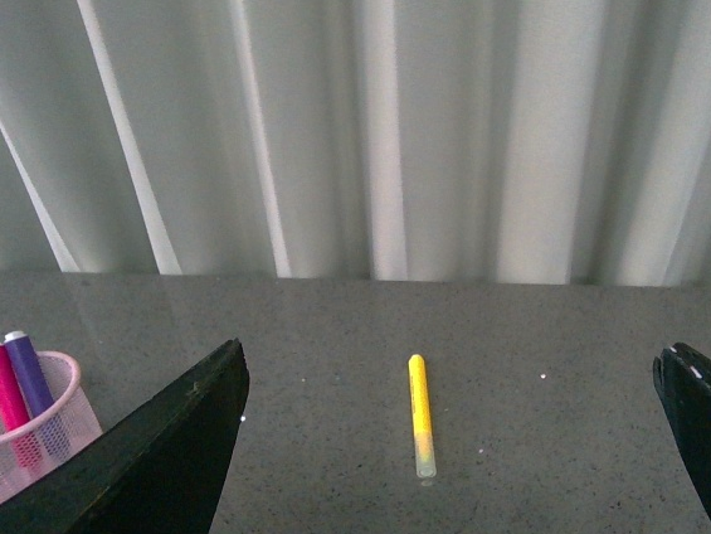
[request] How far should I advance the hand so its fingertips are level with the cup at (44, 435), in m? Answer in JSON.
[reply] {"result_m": 0.153}
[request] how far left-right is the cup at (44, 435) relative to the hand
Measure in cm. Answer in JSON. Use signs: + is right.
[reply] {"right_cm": -25.5}
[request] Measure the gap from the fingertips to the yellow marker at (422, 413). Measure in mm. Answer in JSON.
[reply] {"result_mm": 368}
